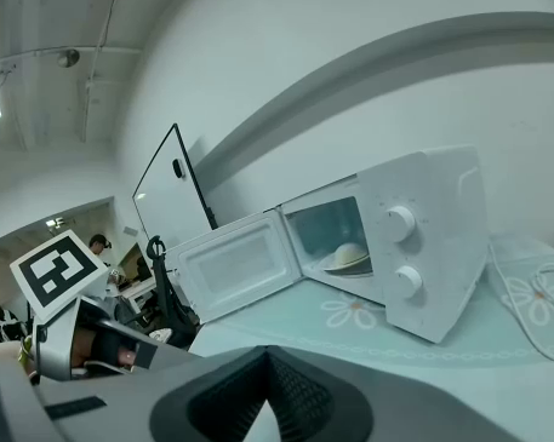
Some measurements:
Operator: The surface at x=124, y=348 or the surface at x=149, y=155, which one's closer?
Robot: surface at x=124, y=348
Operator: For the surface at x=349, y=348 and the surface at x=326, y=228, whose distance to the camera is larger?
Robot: surface at x=326, y=228
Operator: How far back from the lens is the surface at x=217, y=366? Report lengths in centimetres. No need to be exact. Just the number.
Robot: 7
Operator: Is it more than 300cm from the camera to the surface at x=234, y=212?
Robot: No.
